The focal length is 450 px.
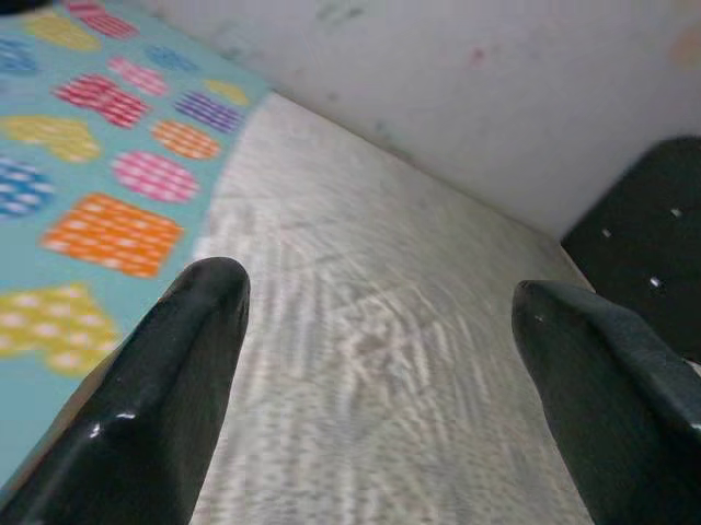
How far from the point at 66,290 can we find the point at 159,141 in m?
0.413

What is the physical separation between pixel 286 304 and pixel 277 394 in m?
0.160

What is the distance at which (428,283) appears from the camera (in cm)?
93.7

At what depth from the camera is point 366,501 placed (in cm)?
49.1

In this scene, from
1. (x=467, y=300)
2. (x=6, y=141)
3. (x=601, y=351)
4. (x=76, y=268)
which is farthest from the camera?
(x=467, y=300)

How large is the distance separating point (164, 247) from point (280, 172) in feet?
1.324

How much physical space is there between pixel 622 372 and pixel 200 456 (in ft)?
0.224

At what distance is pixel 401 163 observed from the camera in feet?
4.809

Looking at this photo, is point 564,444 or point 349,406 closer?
point 564,444

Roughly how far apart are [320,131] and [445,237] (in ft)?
1.556

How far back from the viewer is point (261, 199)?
85.4cm

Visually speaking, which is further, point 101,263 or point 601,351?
point 101,263

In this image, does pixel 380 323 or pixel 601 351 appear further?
pixel 380 323

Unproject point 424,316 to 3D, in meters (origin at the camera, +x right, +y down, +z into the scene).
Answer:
(0.126, 0.097, 0.836)

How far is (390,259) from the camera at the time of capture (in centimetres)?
93.0

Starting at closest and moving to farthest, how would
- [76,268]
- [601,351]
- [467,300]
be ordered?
[601,351] < [76,268] < [467,300]

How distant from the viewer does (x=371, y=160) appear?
52.65 inches

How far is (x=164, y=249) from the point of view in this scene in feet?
2.045

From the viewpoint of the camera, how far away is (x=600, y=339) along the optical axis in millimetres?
72

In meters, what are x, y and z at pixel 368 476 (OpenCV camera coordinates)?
(0.014, 0.245, 0.517)

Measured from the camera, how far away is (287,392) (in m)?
0.548

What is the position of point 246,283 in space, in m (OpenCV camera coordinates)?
(-0.024, 0.004, 0.099)

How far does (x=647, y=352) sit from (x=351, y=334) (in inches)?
24.90
